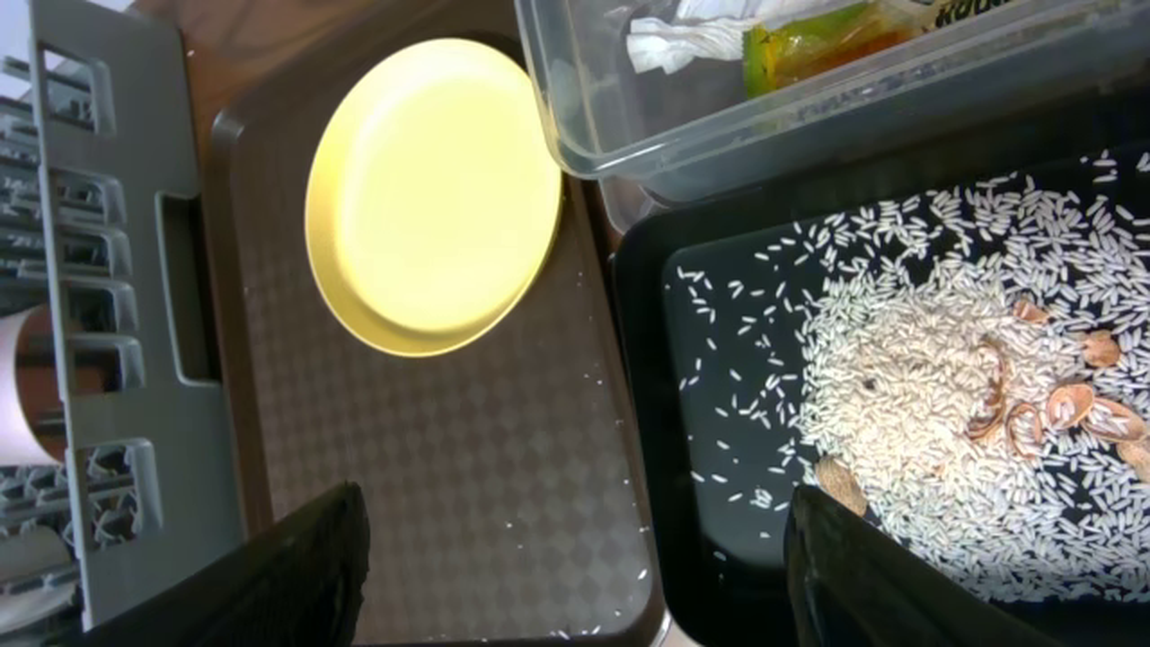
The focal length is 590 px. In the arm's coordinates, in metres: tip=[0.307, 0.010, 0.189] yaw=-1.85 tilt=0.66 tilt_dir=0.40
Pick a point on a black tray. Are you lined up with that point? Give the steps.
Black tray: at (732, 608)
Spot straight below the gripper: (755, 422)
Error right in the picture ≈ -0.010 m
Error up in the picture ≈ -0.087 m
Picture right, in the arm's axes = (cos(yaw), sin(yaw)) = (cos(-1.85), sin(-1.85)) = (-0.276, -0.961)
Picture up, in the arm's axes = (-sin(yaw), cos(yaw)) = (0.961, -0.276)
Move = error right · picture right + error up · picture up = -0.010 · (-0.276, -0.961) + (-0.087) · (0.961, -0.276) = (-0.081, 0.034) m
New position = tip + move = (0.307, 0.010) + (-0.081, 0.034) = (0.226, 0.044) m
Length of the move = √((-0.081)² + 0.034²) = 0.088 m
Lined up (within 0.02 m)? 0.088 ≥ 0.02, so no
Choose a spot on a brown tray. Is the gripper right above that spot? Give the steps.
Brown tray: at (480, 439)
Spot straight below the gripper: (755, 422)
Error right in the picture ≈ -0.152 m
Error up in the picture ≈ -0.018 m
Picture right, in the arm's axes = (cos(yaw), sin(yaw)) = (cos(-1.85), sin(-1.85)) = (-0.276, -0.961)
Picture up, in the arm's axes = (-sin(yaw), cos(yaw)) = (0.961, -0.276)
Move = error right · picture right + error up · picture up = -0.152 · (-0.276, -0.961) + (-0.018) · (0.961, -0.276) = (0.025, 0.151) m
New position = tip + move = (0.307, 0.010) + (0.025, 0.151) = (0.332, 0.161) m
Length of the move = √(0.025² + 0.151²) = 0.153 m
Lined up (within 0.02 m)? 0.153 ≥ 0.02, so no
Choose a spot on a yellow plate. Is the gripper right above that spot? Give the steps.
Yellow plate: at (433, 182)
Spot straight below the gripper: (755, 422)
Error right in the picture ≈ -0.186 m
Error up in the picture ≈ 0.136 m
Picture right, in the arm's axes = (cos(yaw), sin(yaw)) = (cos(-1.85), sin(-1.85)) = (-0.276, -0.961)
Picture up, in the arm's axes = (-sin(yaw), cos(yaw)) = (0.961, -0.276)
Move = error right · picture right + error up · picture up = -0.186 · (-0.276, -0.961) + 0.136 · (0.961, -0.276) = (0.182, 0.141) m
New position = tip + move = (0.307, 0.010) + (0.182, 0.141) = (0.489, 0.151) m
Length of the move = √(0.182² + 0.141²) = 0.230 m
Lined up (within 0.02 m)? 0.230 ≥ 0.02, so no
